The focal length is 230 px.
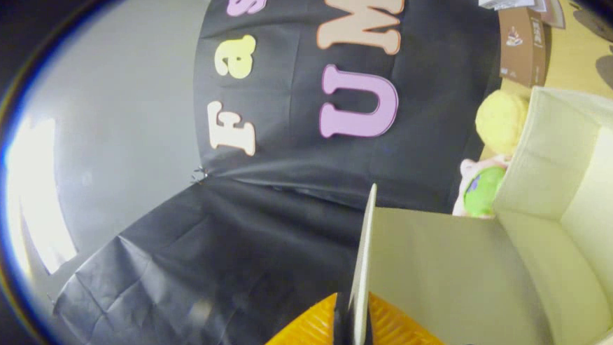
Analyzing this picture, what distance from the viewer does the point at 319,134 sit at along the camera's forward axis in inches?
32.87

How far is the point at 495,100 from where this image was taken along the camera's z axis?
1.143 ft

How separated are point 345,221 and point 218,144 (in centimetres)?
67.1

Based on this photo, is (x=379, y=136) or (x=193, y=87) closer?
(x=379, y=136)

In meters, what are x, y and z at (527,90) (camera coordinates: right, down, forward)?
(0.491, -0.262, 0.317)

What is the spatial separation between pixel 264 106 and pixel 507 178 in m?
0.813

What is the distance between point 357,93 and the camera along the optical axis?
2.392ft

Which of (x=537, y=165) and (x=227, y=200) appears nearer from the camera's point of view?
(x=537, y=165)

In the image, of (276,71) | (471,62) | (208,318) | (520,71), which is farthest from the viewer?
(276,71)

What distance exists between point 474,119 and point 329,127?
20.45 inches

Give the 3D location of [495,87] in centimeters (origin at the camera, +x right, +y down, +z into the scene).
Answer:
(61.4, -38.2, 54.3)

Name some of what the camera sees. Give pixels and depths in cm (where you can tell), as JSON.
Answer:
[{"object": "pale cream fabric-covered storage box", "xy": [601, 224]}, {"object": "tan wooden tabletop", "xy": [573, 56]}, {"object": "brown cardboard carton", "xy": [520, 49]}, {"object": "yellow-and-green plush toy", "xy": [496, 147], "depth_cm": 37.0}]

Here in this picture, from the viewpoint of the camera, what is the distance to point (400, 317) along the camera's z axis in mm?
90

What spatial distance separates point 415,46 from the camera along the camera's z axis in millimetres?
591

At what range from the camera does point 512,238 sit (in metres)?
0.185

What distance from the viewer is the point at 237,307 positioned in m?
0.462

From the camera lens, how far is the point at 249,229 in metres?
0.745

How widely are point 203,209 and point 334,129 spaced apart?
612 millimetres
